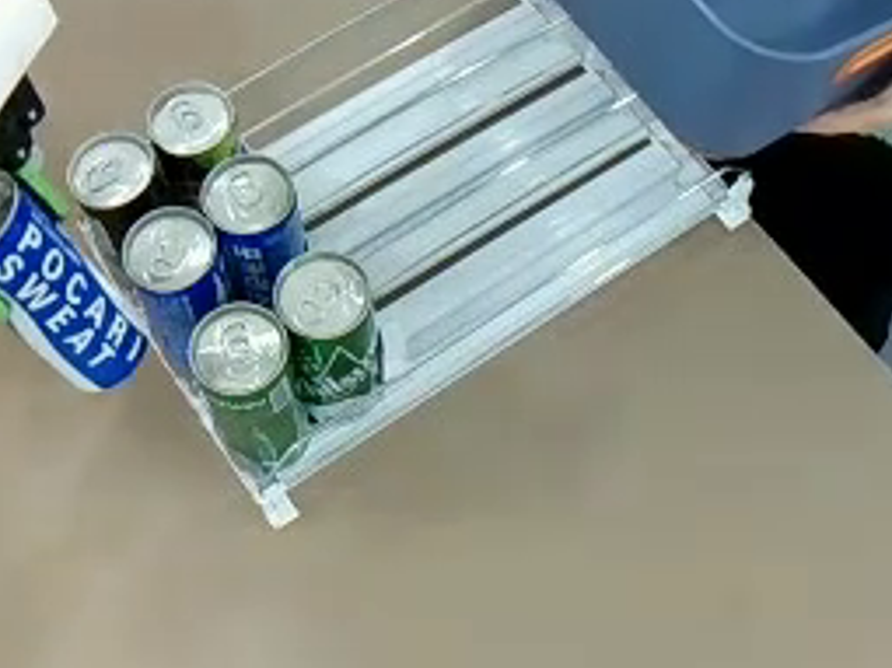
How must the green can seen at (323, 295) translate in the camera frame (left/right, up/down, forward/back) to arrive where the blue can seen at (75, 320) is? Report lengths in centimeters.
11.4 cm to the left, 1.4 cm down and 6.4 cm back
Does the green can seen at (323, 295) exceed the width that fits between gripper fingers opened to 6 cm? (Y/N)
N
